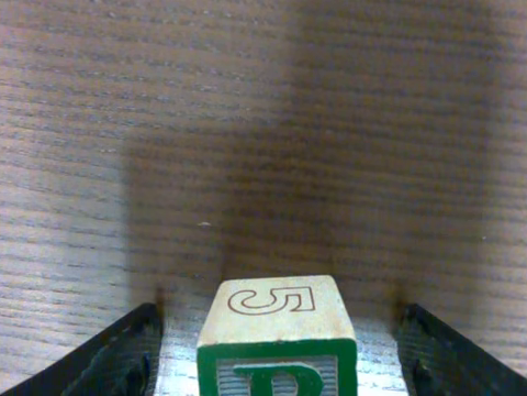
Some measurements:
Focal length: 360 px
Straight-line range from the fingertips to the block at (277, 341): 31 mm.
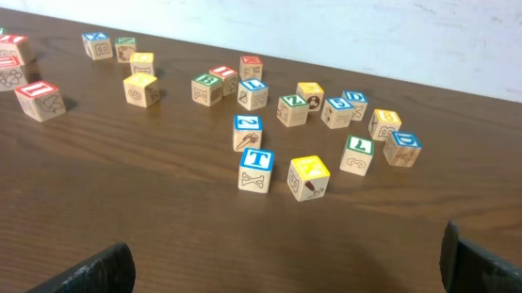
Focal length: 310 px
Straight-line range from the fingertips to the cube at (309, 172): 192 mm.
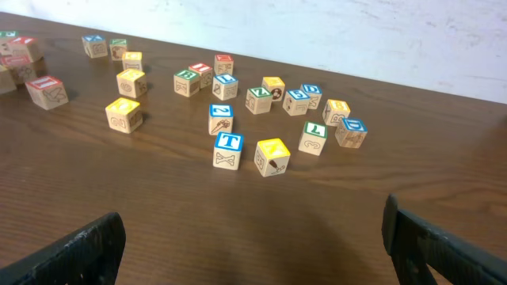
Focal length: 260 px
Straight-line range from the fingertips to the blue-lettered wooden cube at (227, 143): 195 mm.
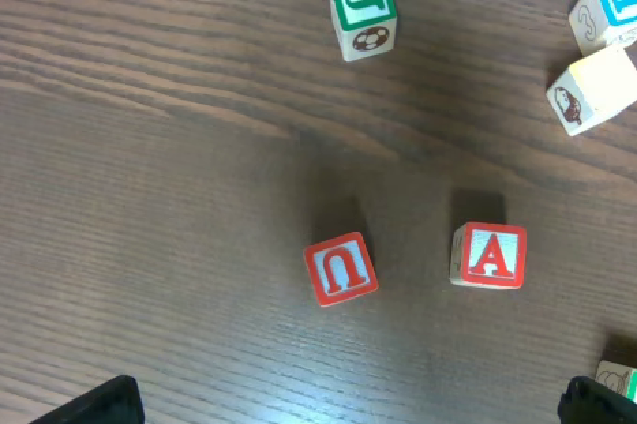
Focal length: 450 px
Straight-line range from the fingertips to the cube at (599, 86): 213 mm.
